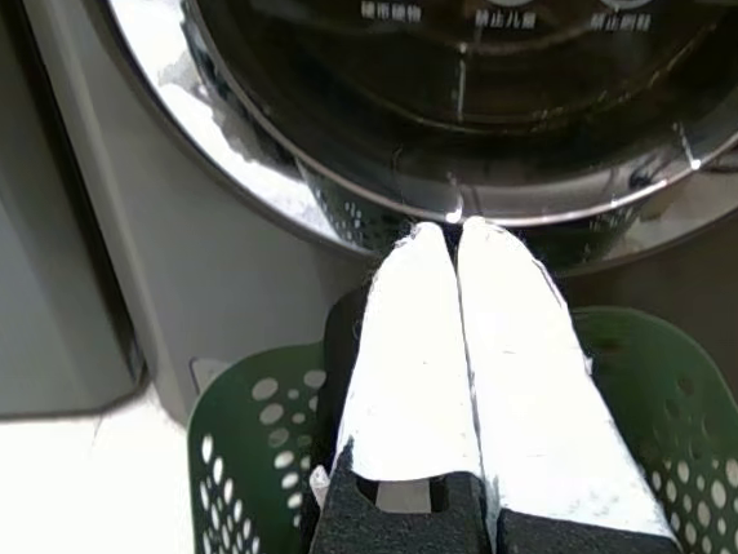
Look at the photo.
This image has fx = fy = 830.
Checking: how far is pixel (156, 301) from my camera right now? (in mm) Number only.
769
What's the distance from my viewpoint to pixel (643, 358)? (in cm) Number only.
65.3
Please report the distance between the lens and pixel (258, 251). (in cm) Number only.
70.0
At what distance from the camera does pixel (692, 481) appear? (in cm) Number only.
63.5
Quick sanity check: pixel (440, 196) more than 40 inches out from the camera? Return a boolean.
False
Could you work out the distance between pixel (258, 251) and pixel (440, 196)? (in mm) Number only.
167
